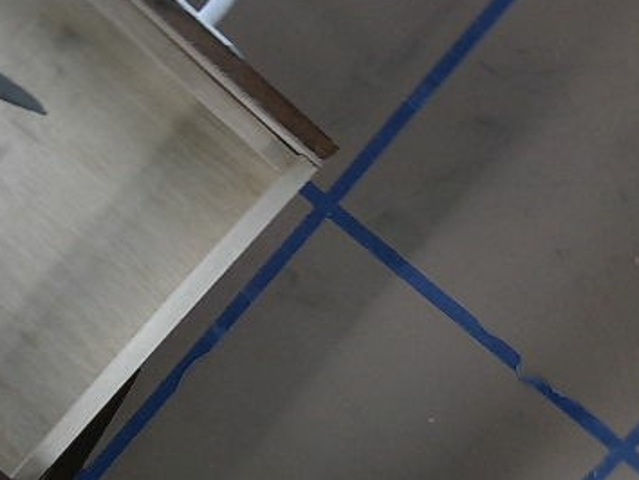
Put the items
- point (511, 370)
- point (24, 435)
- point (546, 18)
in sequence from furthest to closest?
1. point (511, 370)
2. point (546, 18)
3. point (24, 435)

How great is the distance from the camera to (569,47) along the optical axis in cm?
49.7

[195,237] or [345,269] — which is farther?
[345,269]

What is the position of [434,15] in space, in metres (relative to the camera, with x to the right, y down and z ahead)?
(0.066, -0.130, 0.494)

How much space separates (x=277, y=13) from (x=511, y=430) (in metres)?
0.293

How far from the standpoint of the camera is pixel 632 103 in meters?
0.502

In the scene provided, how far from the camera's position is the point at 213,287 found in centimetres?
51.8

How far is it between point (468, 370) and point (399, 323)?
5.1 centimetres

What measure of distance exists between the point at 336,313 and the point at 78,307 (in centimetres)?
17.7

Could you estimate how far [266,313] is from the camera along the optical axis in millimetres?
520

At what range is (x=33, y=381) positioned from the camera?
39.9 cm

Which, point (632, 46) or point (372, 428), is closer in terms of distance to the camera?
point (632, 46)

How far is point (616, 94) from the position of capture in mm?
501

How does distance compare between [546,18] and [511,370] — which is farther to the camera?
[511,370]

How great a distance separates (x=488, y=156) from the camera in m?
0.506

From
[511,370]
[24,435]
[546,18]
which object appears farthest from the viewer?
[511,370]

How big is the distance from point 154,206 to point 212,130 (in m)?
0.046

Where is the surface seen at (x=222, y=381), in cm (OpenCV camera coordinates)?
(-6.1, 9.0, 52.7)

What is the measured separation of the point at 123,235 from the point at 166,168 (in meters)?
0.039

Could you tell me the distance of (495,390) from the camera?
528 mm

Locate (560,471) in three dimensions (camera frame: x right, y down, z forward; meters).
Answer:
(0.149, 0.145, 0.537)

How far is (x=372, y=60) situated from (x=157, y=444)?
0.908 feet

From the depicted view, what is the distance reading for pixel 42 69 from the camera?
0.390 meters
